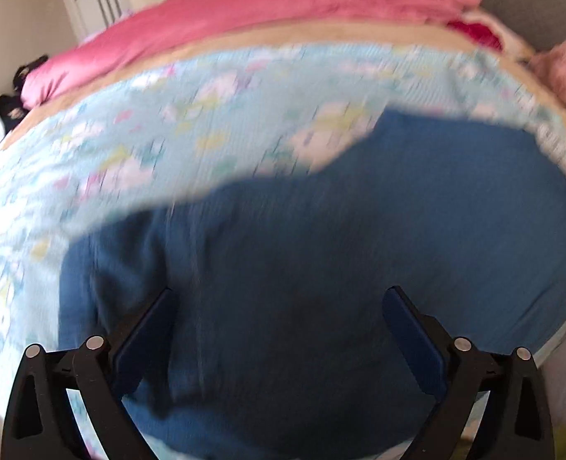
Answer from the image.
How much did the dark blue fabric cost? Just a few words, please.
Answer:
Can't tell from the photo.
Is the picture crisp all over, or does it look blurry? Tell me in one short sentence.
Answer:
It looks soft and somewhat blurry, especially on the fabrics.
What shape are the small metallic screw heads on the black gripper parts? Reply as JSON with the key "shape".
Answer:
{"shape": "round"}
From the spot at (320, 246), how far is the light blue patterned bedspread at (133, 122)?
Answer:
Around 29.8 cm, point to point.
